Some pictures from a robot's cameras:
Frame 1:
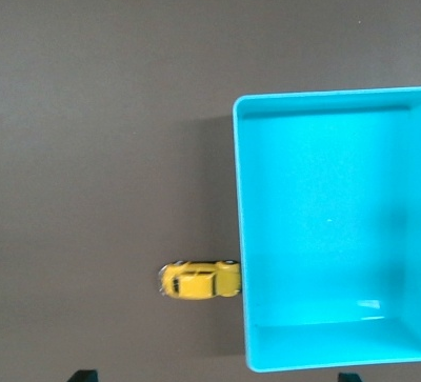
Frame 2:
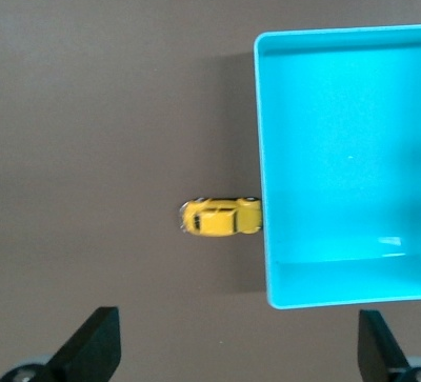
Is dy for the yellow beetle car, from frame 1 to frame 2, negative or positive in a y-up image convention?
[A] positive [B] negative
A

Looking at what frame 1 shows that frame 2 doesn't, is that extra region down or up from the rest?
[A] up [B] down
A

